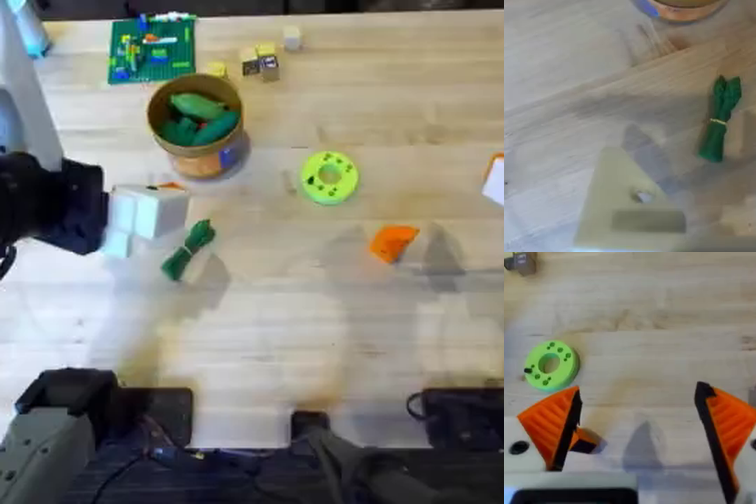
Question: How far is pixel (730, 81) from where the picture was taken? Round it.
Answer: 36 centimeters

Question: how far between pixel (514, 133) and pixel (730, 81)
Round it.
Answer: 26 centimeters

Question: Please tell me the depth of pixel (521, 159) as seen from the camera. Round it.
Answer: 39 centimeters

Question: Check whether the distance from the camera to pixel (576, 167) is below 80 centimeters. Answer yes or no.
Answer: Yes

Question: Where along the depth axis is pixel (597, 133), counting from the camera? Round it.
Answer: 39 centimeters

Question: What distance is pixel (752, 81) from the camera at? Round it.
Answer: 39 centimeters

Question: At what distance from the camera does pixel (514, 133) appear? Round it.
Answer: 39 centimeters

Question: Find the depth of pixel (605, 10). Round it.
Answer: 41 centimeters

